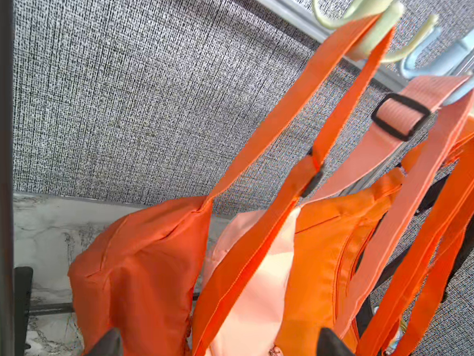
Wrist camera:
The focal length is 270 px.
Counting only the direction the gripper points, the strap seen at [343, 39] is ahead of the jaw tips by 5.0 in.
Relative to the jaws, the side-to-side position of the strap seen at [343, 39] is 3.1 in right.
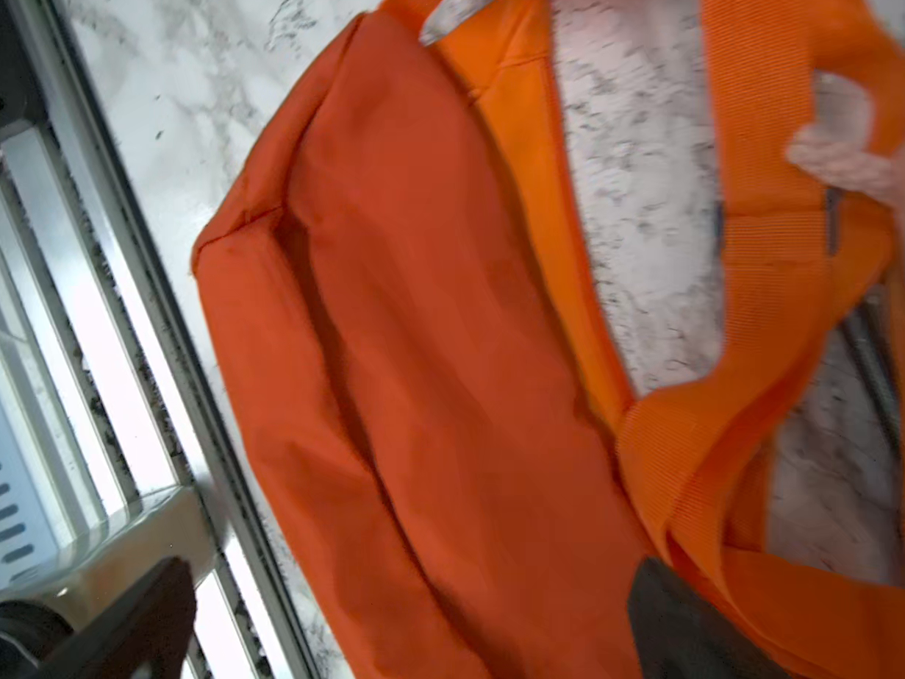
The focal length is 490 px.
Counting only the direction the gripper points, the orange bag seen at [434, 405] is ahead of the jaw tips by 4.7 in.
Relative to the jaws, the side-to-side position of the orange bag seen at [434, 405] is 0.3 in right.
